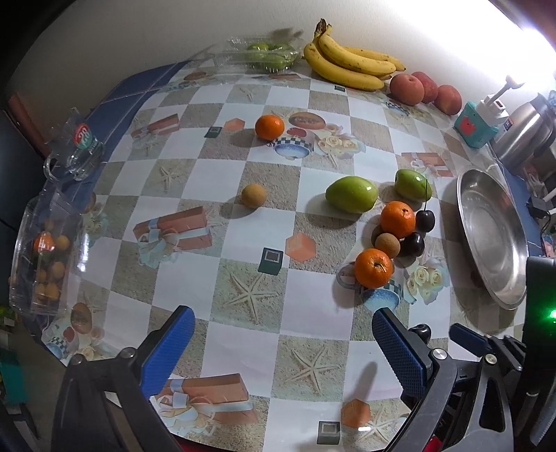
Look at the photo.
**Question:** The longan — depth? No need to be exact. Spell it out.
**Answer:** Twenty centimetres.

